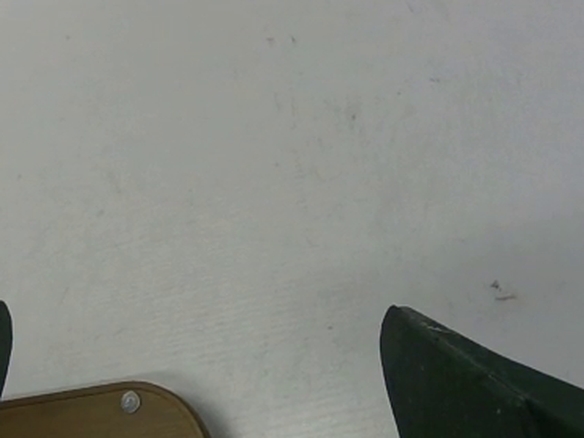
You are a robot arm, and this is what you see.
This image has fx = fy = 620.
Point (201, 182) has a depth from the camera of 405 mm.
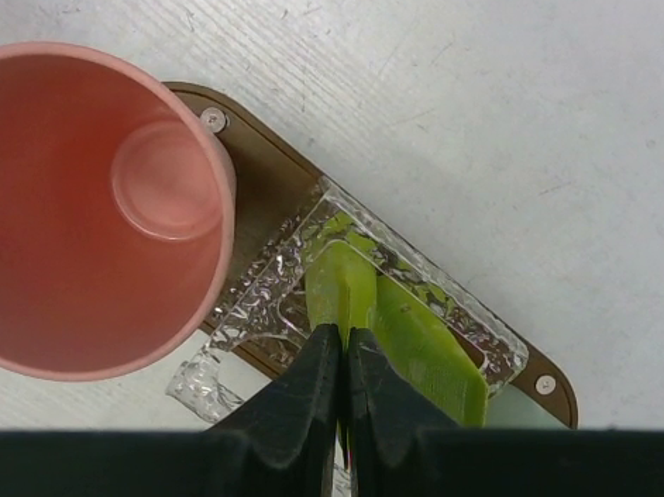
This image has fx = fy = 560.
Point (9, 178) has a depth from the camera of 184 mm.
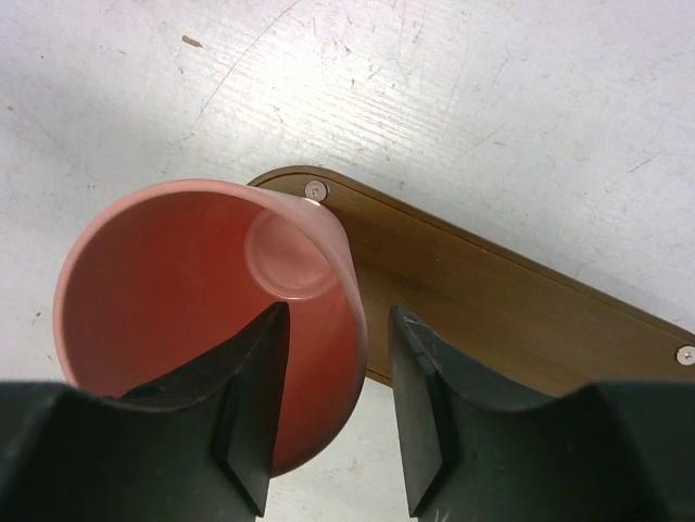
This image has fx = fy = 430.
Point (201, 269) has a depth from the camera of 187 mm.
